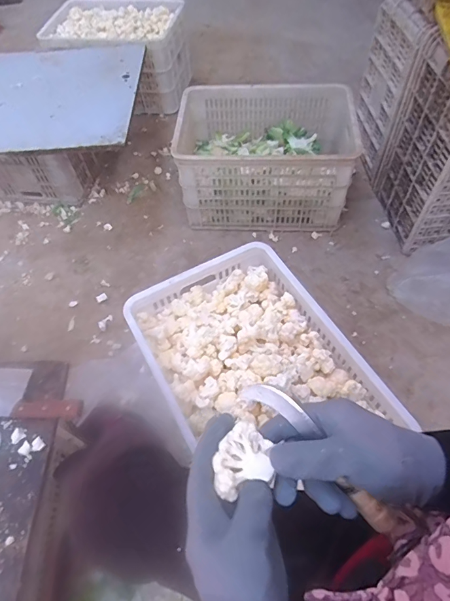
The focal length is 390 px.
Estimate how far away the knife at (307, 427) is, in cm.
35.8
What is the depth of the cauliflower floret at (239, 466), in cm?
34.6
